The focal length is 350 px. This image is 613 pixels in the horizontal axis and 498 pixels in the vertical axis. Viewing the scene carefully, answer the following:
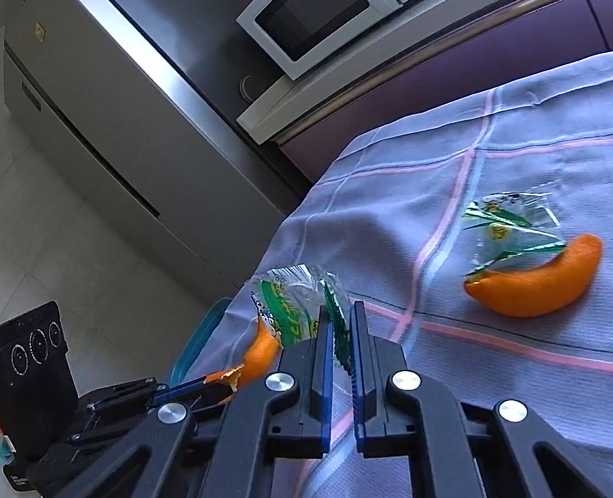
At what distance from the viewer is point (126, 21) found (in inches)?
23.78

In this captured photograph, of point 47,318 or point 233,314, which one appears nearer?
point 47,318

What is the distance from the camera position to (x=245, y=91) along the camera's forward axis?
80.6cm

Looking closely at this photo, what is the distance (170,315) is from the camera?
4.911 feet

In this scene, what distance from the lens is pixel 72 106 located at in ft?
2.704

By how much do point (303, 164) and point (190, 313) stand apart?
106.7 centimetres

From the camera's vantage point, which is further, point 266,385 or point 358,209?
point 358,209

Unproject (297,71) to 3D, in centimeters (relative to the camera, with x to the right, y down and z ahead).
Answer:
(-3.0, -46.5, 82.0)

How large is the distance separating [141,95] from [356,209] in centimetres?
66.8

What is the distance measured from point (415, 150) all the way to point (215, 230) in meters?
0.793

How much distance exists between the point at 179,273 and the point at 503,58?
4.573 feet

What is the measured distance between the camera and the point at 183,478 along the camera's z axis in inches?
2.45

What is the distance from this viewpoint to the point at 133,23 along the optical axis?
62.1 cm

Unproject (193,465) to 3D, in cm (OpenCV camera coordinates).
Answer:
(-2.8, 5.2, 6.8)

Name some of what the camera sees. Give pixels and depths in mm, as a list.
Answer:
- snack wrapper [291,300]: 146 mm

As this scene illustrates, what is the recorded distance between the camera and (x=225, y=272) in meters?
1.220

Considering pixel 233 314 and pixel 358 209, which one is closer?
pixel 358 209

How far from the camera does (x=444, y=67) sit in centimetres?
48.4
